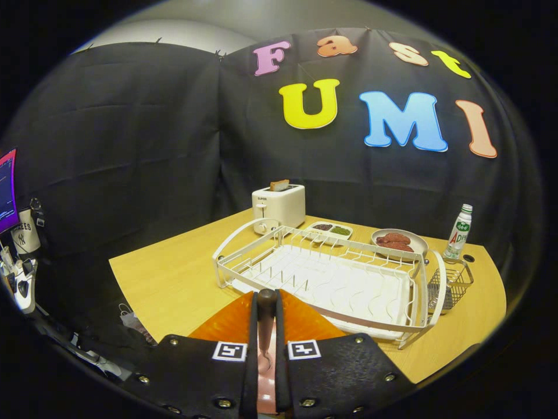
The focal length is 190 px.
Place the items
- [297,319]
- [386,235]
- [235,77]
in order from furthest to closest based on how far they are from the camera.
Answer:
[235,77]
[386,235]
[297,319]

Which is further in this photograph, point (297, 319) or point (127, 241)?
point (127, 241)

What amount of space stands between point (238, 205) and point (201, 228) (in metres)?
0.440

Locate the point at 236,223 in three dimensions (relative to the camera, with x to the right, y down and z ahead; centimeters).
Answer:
(-18.6, 7.1, 81.2)

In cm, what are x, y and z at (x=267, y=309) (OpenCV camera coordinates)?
(-0.7, 7.9, 11.5)

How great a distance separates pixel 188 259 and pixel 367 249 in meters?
0.499

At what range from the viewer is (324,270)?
434 mm

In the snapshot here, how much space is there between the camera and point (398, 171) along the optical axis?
2.158ft

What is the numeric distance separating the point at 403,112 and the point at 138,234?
140.8 centimetres

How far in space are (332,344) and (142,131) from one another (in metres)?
1.075

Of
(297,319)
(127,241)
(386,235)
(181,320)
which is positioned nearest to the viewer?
(297,319)

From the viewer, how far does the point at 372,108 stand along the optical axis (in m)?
0.645

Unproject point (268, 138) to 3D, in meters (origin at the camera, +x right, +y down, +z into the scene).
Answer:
(-0.049, -0.428, 0.942)

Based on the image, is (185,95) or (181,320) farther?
(185,95)

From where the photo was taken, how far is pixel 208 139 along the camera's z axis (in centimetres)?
101.5

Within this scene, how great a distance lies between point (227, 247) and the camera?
58.0 cm

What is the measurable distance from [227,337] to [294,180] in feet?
2.943

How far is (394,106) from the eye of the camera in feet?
1.909

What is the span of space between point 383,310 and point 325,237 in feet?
0.904

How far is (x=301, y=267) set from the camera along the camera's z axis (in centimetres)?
45.0

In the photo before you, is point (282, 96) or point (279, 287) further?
point (282, 96)

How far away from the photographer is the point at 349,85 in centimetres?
65.8

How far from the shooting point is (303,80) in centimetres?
75.3
